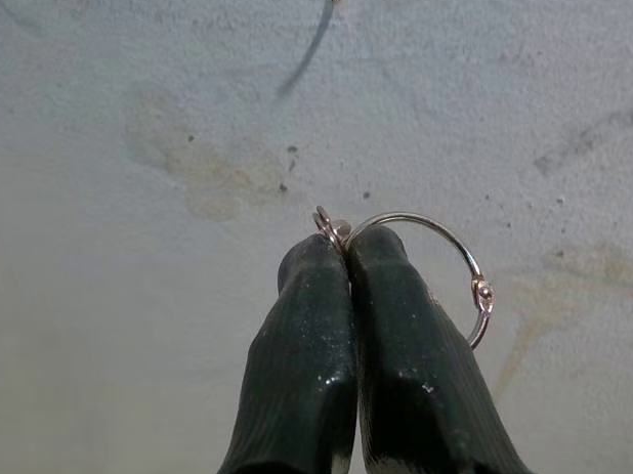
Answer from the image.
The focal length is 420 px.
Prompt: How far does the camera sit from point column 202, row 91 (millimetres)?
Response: 237

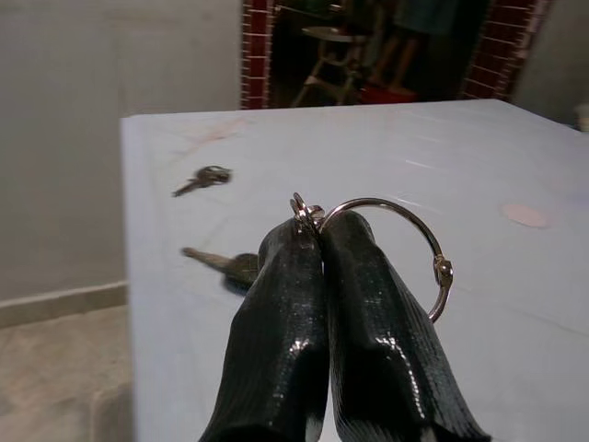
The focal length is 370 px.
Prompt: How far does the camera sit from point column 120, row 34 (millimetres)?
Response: 840

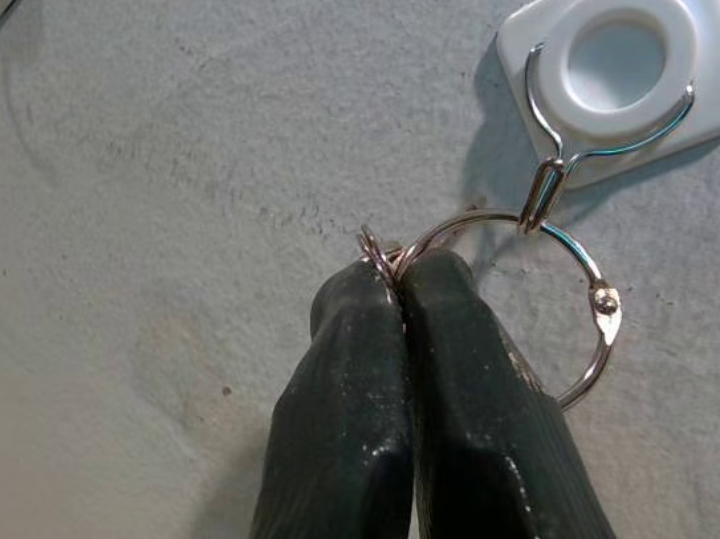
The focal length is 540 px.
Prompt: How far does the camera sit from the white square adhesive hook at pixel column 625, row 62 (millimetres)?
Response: 97

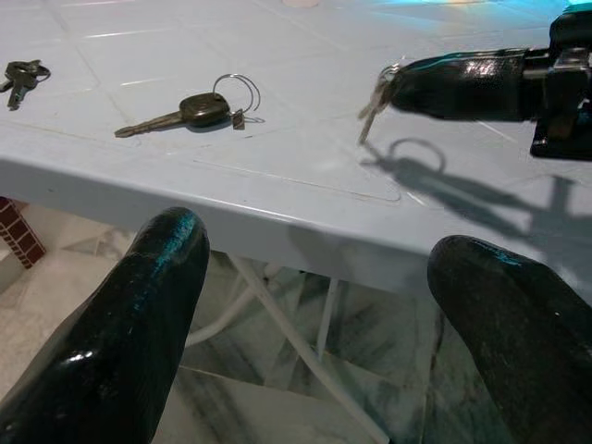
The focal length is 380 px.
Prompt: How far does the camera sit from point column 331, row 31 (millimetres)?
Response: 407

